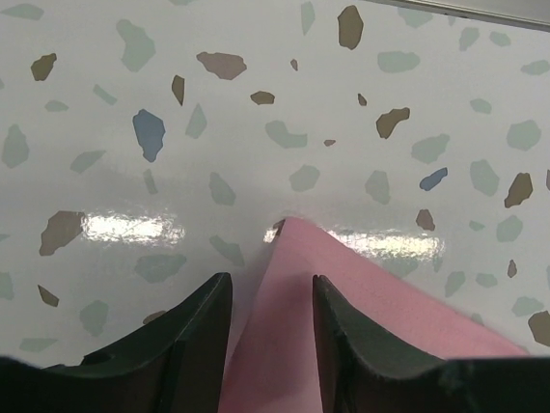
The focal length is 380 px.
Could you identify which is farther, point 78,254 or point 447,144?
point 447,144

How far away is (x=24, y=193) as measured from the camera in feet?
0.508

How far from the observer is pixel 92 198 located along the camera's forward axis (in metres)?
0.158

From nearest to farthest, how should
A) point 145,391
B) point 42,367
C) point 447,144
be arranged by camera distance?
point 145,391 → point 42,367 → point 447,144

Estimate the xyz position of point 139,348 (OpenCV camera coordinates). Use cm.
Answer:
(-2.8, 2.9, 7.7)

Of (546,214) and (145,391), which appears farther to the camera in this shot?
(546,214)

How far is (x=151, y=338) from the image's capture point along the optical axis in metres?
0.083

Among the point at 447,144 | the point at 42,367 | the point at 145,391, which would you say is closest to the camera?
the point at 145,391

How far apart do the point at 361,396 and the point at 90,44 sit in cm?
16.9

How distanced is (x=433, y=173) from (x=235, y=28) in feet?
0.365

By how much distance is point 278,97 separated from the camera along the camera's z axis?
16.8 centimetres

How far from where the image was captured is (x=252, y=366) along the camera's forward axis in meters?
0.158

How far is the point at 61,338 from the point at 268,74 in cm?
14.0

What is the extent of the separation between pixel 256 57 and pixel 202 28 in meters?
0.026

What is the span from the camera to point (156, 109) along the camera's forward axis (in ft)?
0.533

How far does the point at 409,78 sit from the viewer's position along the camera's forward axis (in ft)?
0.576

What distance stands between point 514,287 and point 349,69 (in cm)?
13.1

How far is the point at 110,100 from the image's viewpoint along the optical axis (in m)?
0.160

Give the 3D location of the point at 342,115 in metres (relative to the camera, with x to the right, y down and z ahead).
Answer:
(0.031, -0.041, 0.171)

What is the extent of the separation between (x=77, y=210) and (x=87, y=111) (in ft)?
0.135

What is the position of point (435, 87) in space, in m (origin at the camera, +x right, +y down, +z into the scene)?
(0.077, -0.057, 0.177)

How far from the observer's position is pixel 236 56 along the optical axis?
6.58 inches
